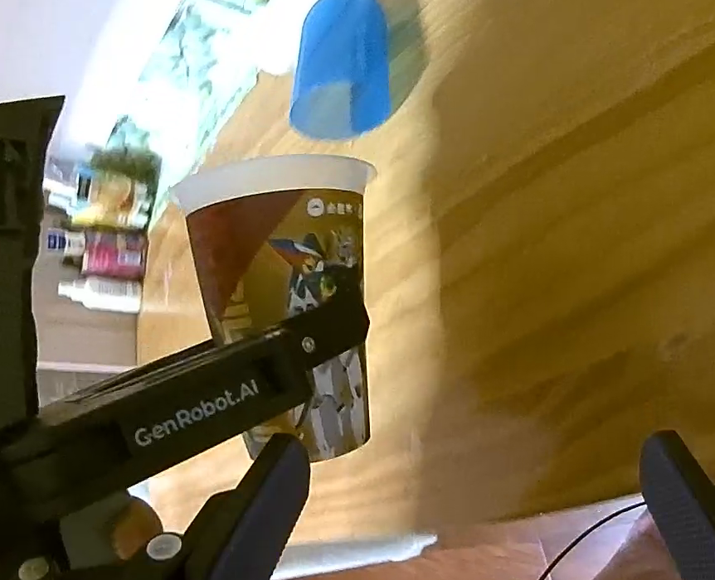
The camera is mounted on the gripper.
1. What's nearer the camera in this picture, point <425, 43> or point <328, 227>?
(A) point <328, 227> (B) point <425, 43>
A
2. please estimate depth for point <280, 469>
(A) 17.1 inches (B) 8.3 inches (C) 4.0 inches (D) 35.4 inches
C
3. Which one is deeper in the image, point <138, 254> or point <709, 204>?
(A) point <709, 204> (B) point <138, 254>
B
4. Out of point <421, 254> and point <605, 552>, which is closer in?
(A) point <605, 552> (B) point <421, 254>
B
